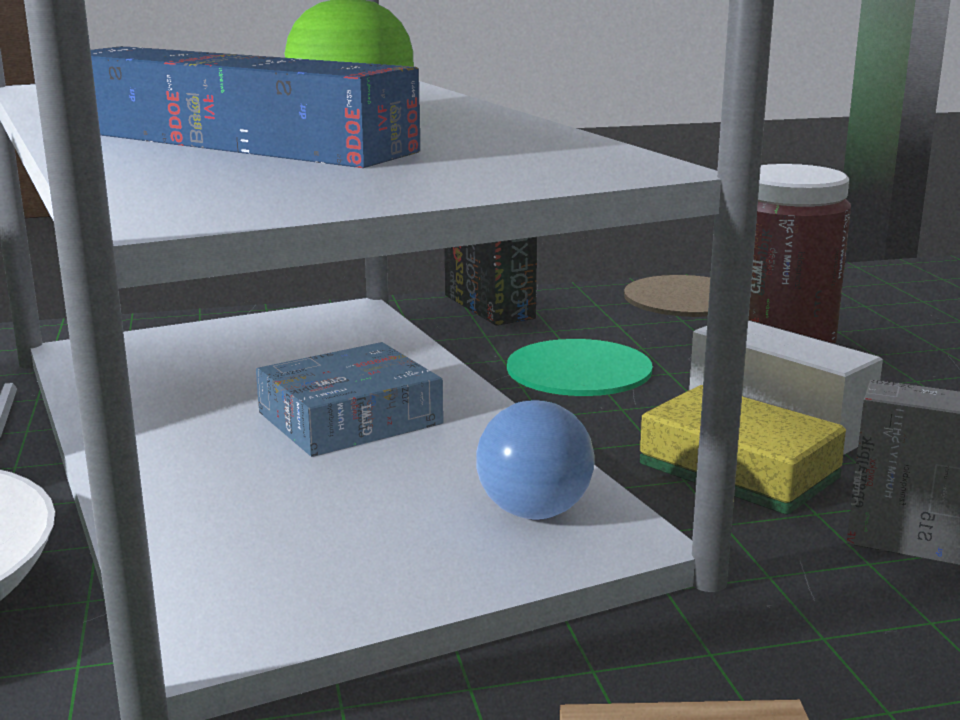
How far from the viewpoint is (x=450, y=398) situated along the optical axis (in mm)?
710

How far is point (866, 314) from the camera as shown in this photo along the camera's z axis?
90.3 cm

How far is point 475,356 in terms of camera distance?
2.688 ft

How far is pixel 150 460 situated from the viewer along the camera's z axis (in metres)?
0.63

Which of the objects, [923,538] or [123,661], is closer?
[123,661]

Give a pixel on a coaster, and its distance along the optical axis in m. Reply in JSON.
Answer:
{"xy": [671, 295], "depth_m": 0.937}

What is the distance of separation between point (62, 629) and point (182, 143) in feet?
0.73

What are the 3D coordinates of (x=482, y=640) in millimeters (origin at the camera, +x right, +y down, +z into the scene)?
(1, 118, 493)

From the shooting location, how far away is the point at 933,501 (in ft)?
1.79

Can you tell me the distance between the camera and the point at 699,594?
0.53 metres

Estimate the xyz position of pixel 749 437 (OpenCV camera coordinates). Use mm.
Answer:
(141, 41, 615)

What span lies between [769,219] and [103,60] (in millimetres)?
437

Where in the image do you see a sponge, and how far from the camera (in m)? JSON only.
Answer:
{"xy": [768, 449], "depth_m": 0.601}

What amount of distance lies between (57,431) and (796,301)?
478 millimetres

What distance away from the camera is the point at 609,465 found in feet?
2.15

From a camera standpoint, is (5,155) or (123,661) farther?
(5,155)

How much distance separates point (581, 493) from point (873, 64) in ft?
5.48

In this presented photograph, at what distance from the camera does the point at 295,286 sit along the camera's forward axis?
305.7 cm

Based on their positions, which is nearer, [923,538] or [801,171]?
[923,538]
